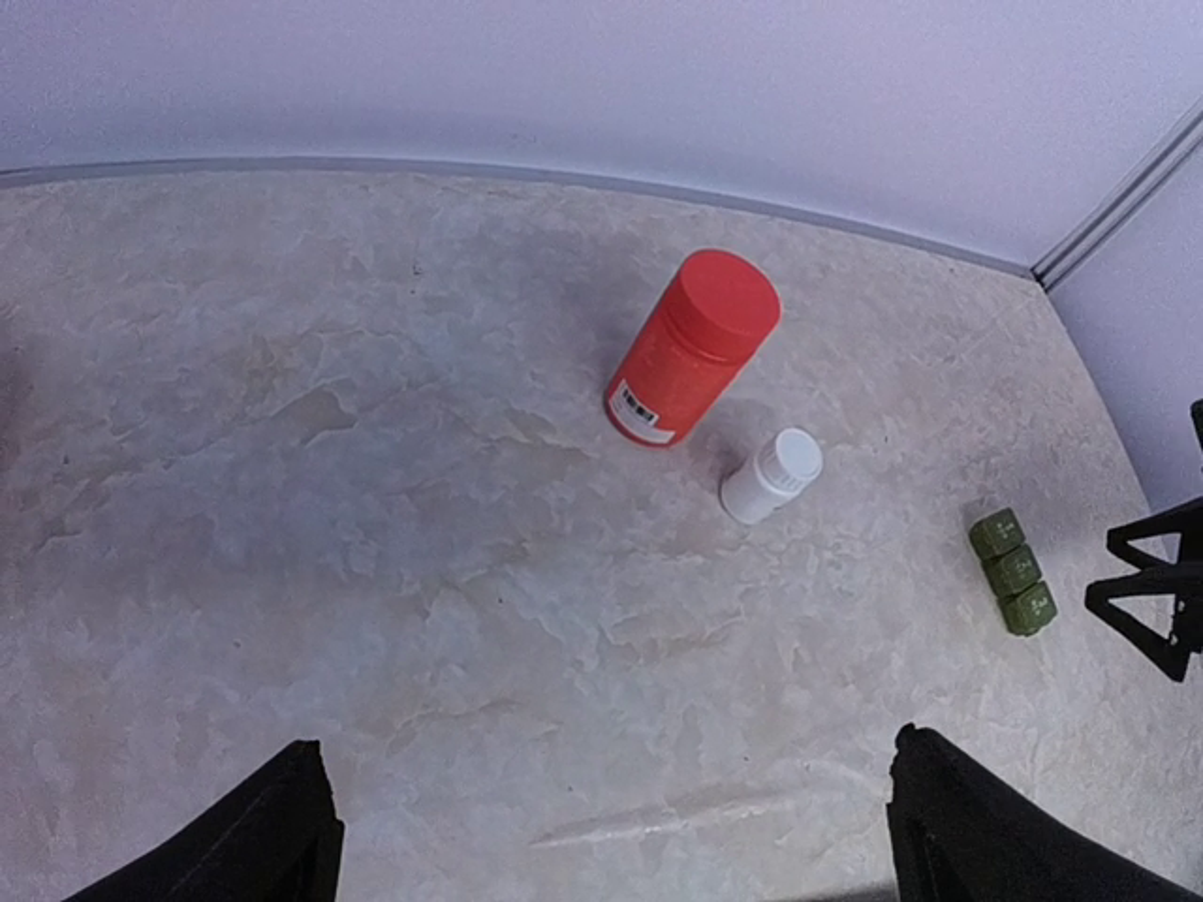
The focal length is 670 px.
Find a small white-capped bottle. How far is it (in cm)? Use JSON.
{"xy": [786, 465], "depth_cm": 32.1}
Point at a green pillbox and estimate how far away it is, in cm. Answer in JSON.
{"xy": [997, 534], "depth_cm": 40.0}
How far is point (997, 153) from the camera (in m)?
0.528
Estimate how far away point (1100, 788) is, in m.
0.357
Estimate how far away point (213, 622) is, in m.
0.250
